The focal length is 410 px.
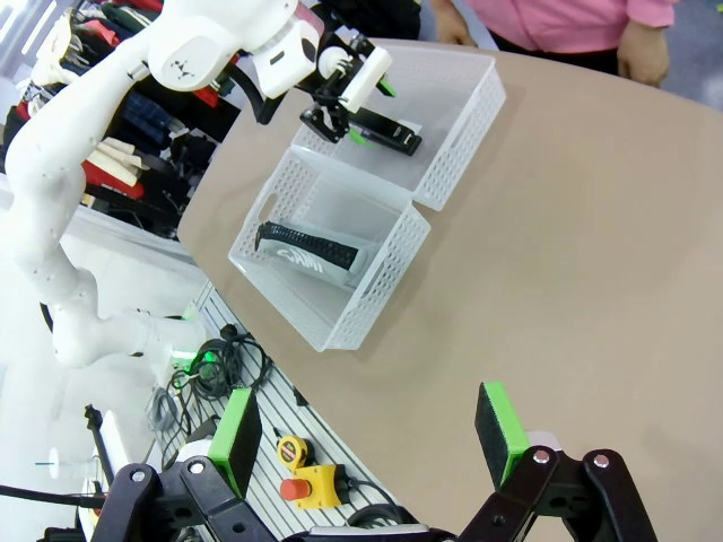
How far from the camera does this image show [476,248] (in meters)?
0.478

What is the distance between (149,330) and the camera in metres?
0.878

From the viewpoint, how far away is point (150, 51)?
0.376m

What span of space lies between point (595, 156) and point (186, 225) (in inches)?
35.63

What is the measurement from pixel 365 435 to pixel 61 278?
61.8cm

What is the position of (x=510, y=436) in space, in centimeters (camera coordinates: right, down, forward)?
(4.1, 4.3, 10.2)

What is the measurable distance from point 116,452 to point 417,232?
3.619 ft

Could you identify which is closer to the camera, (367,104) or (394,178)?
(394,178)

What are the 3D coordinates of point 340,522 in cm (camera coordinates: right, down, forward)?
(-3.7, 42.0, 62.3)

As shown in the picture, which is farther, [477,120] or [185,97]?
[185,97]

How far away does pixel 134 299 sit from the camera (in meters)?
1.814

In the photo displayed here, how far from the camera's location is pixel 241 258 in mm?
671

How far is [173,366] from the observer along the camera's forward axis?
929mm

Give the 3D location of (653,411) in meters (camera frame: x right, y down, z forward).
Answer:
(0.279, 0.127, 0.308)

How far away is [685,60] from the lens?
3.547 feet

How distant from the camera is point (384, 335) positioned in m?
0.524

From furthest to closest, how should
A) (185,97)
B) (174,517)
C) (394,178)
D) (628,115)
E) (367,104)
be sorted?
(185,97)
(367,104)
(394,178)
(628,115)
(174,517)

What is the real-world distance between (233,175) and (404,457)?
71.2cm

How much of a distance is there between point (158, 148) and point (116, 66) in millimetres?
1540

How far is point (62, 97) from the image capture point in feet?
1.321

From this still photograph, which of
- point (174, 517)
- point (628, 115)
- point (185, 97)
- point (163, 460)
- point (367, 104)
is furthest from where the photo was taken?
point (185, 97)

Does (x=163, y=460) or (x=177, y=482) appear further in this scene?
(x=163, y=460)

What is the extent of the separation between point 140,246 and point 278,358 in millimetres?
1674
